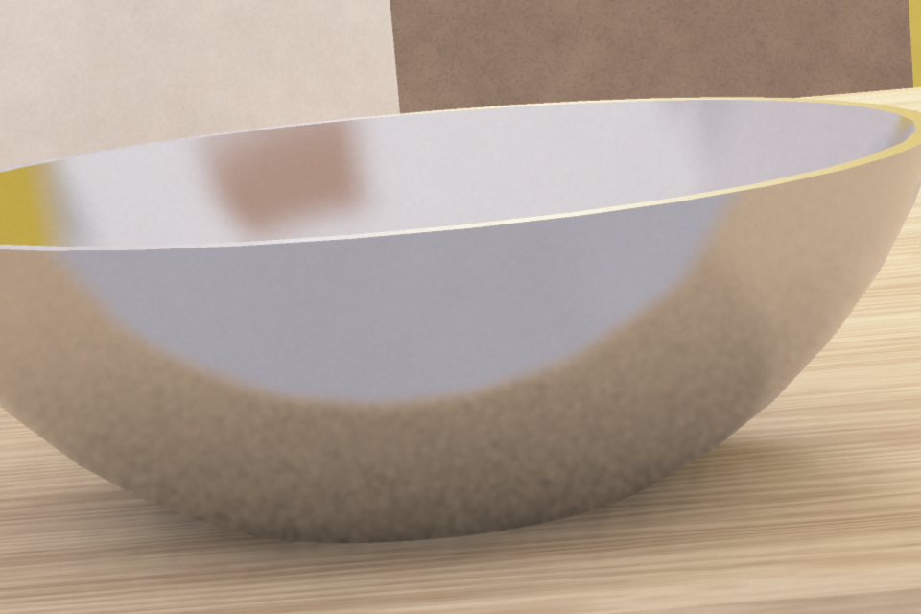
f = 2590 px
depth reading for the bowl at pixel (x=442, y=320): 28.8 centimetres
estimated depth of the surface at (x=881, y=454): 35.3 centimetres
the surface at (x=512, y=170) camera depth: 41.7 centimetres
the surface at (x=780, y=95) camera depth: 324.3 centimetres
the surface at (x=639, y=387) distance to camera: 30.4 centimetres
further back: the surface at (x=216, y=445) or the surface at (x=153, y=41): the surface at (x=153, y=41)
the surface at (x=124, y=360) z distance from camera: 29.9 centimetres
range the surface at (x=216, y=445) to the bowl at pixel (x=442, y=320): 3.5 centimetres
